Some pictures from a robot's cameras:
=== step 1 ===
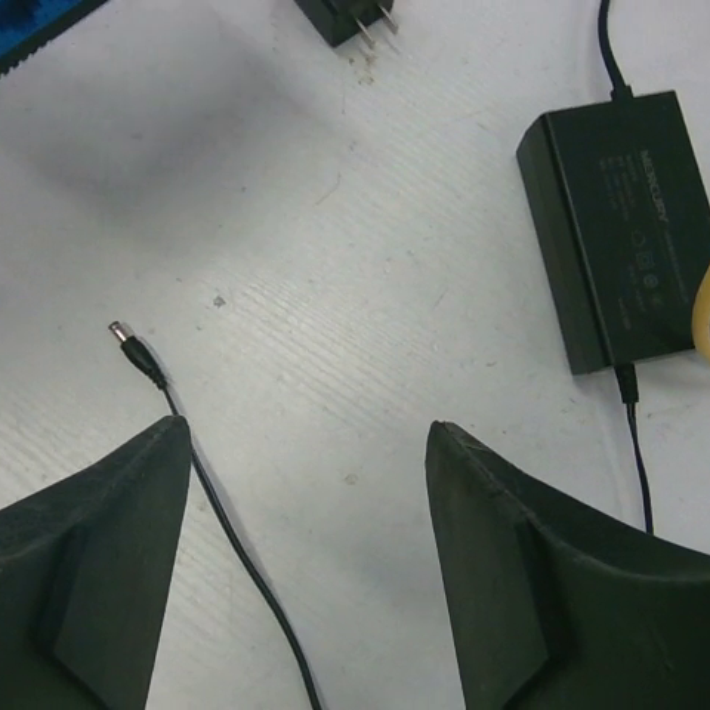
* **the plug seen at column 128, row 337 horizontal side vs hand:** left
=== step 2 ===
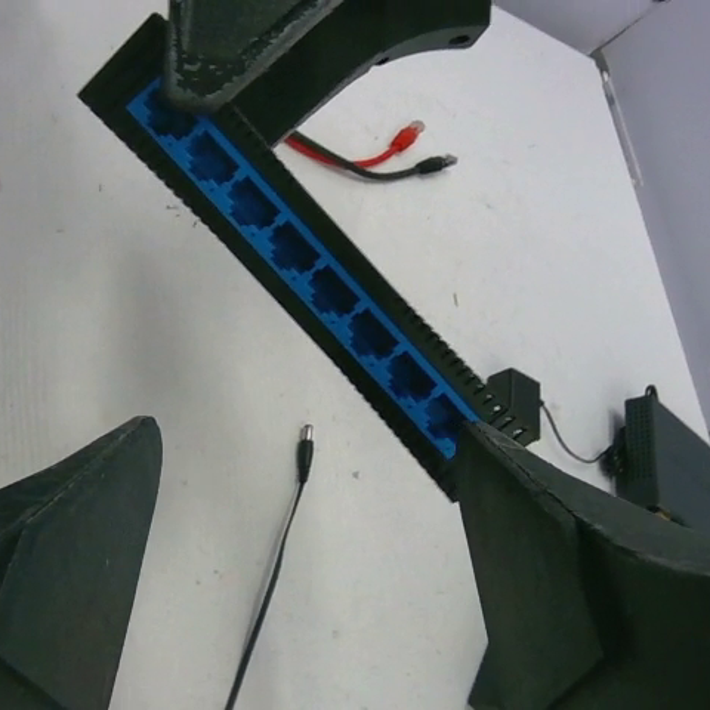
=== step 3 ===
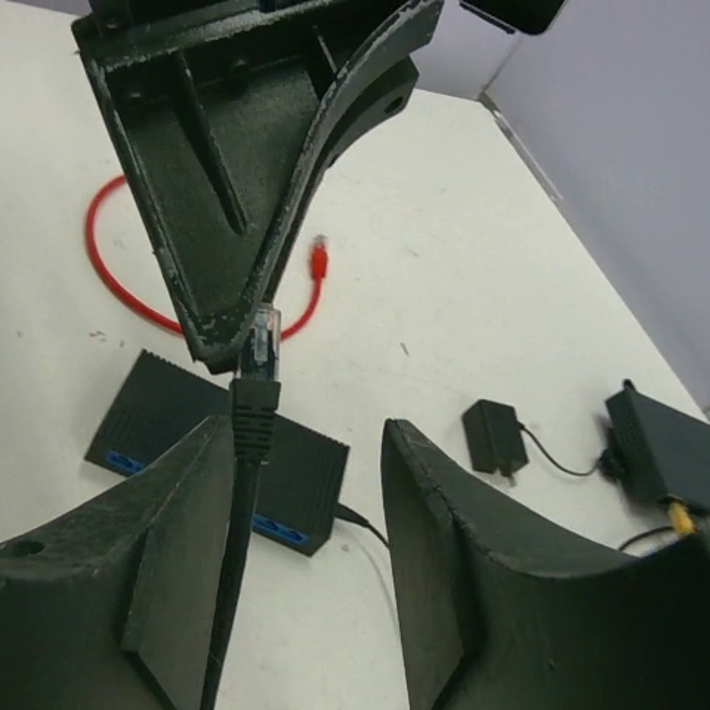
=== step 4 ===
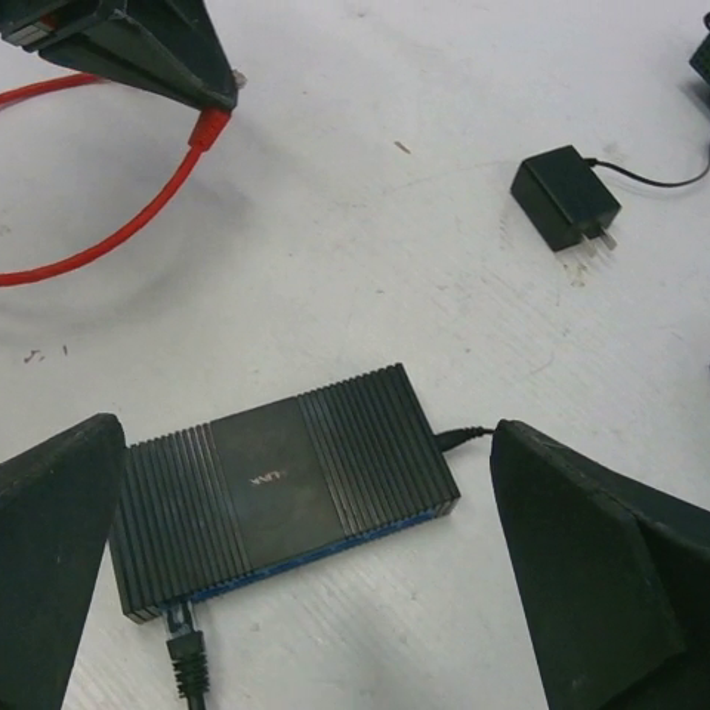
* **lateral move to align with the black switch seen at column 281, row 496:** 12mm to the left
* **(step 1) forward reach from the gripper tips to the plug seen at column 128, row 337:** 98mm
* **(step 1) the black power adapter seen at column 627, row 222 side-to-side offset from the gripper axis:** 123mm to the right
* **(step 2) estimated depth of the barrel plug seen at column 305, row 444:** 387mm
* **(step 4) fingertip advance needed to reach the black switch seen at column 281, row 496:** 41mm
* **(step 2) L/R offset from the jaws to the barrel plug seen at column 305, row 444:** 5mm to the left
